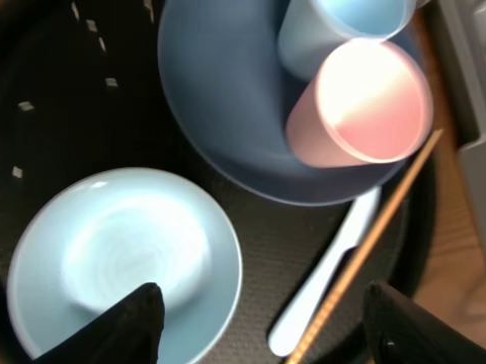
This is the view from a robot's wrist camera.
With y pointing up, when moving the mouse from the pink cup at x=359, y=121 to the pale blue cup at x=324, y=21, is the vertical offset positive or negative? Positive.
Which half of a non-mirrored copy of this photo contains the pale blue cup at x=324, y=21, right or left? Right.
With pixel columns counted from the left edge, is the pink cup at x=359, y=121's column minus the centre column negative or positive? Positive.
If the picture loses rows of pixels from its top, does the pink cup at x=359, y=121 outlast the pale blue cup at x=324, y=21? Yes.
To look directly at the pale blue cup at x=324, y=21, should a person sharing the camera's viewpoint turn left or right? Right.
